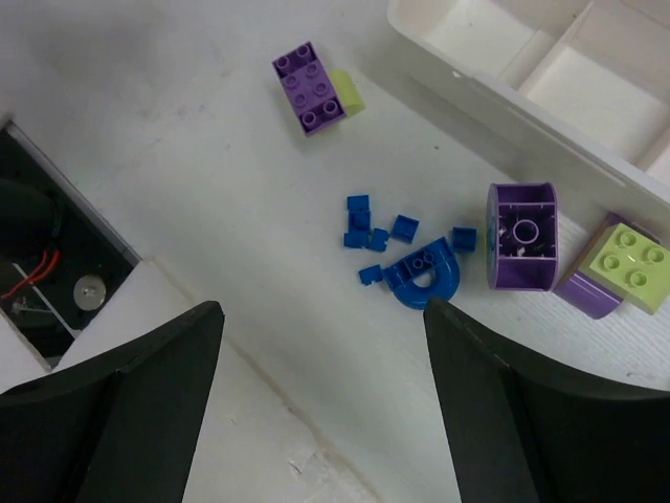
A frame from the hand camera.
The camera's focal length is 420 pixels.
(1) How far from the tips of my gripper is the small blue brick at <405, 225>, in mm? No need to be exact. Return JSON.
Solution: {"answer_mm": 157}
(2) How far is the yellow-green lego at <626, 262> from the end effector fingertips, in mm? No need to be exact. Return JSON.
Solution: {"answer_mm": 188}
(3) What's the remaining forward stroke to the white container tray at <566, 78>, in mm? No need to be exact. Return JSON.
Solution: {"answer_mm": 192}
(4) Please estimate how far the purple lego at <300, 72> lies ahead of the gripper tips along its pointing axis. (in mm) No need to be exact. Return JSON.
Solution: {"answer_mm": 199}
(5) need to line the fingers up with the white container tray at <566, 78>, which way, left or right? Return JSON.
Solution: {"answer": "right"}
